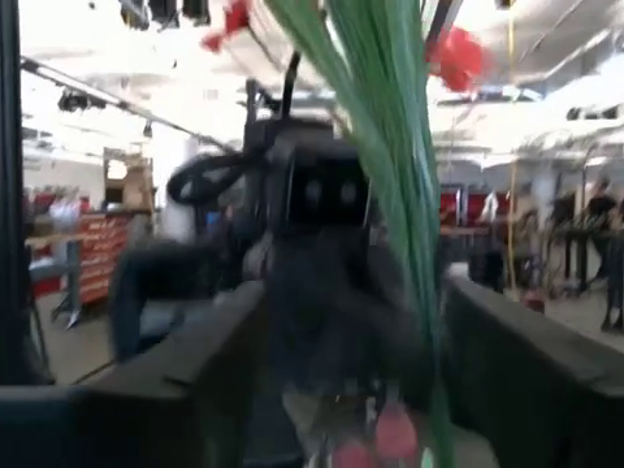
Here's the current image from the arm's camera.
From where this photo was taken, how far away is the spot at pixel column 235, row 285?
A: 0.17 metres
B: 0.08 metres

A

The spot at pixel column 60, row 290 and the spot at pixel column 490, row 199: distance?
A: 7.35 metres
B: 4.24 metres
C: 2.44 metres

B

Which of these is closer to the viewer: the spot at pixel column 60, row 290 or the spot at pixel column 131, row 325?
A: the spot at pixel column 131, row 325
B: the spot at pixel column 60, row 290

A

how far away is the spot at pixel column 131, row 325 from the spot at pixel column 252, row 367
A: 0.05 metres
B: 0.01 metres
C: 0.09 metres
D: 0.02 metres

C

Checking: how far is the spot at pixel column 252, row 367 from my camera right now?
A: 0.04 metres
B: 0.09 metres
C: 0.02 metres

B

